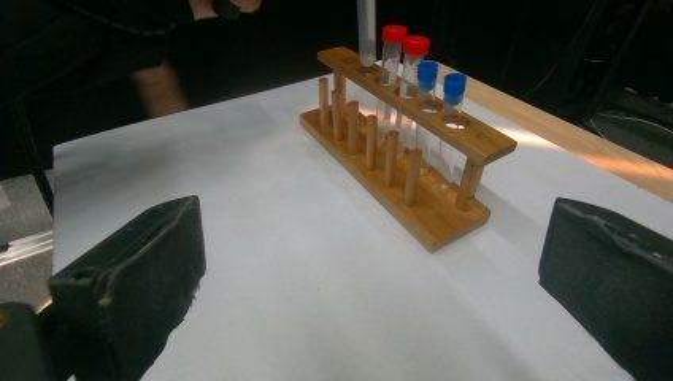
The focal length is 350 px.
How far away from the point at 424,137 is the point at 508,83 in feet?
4.407

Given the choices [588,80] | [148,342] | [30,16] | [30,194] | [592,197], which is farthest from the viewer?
[588,80]

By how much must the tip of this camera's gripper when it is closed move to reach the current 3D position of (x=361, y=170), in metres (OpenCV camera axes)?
(0.016, -0.026, 0.228)

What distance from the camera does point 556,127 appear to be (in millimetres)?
458

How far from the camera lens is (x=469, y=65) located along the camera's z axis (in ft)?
4.831

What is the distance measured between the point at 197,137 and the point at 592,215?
0.418 m

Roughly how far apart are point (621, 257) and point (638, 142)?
6.226 feet

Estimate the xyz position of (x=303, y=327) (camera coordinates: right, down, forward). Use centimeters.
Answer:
(-2.2, 9.5, 23.7)

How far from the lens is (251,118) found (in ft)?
1.484

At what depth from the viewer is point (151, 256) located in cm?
6.6

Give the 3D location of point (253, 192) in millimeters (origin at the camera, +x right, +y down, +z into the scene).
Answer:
(-82, 3, 342)

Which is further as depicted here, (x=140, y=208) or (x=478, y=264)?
(x=140, y=208)

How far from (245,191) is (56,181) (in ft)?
0.677

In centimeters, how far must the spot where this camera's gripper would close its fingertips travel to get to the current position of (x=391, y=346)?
15.1

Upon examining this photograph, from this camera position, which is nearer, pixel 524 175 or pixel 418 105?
pixel 418 105

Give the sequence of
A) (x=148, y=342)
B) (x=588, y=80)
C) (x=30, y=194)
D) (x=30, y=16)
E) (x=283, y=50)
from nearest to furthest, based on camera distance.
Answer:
(x=148, y=342) → (x=30, y=16) → (x=283, y=50) → (x=30, y=194) → (x=588, y=80)

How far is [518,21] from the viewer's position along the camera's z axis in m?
1.277

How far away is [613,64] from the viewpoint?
4.072 feet

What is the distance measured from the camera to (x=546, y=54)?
129.1 cm

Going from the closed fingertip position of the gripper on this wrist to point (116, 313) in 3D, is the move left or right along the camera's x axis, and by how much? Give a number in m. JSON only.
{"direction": "left", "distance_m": 0.046}

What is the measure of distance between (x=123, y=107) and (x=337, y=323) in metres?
1.163

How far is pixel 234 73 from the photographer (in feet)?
3.769

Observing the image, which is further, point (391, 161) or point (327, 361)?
point (391, 161)

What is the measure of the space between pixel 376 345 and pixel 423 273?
0.068 m

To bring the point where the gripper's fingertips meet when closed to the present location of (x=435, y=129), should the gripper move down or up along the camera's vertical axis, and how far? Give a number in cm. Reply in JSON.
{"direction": "up", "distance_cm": 5.4}

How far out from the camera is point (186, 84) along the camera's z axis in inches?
44.19

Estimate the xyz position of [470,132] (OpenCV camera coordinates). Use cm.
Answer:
(10.2, -4.4, 26.1)
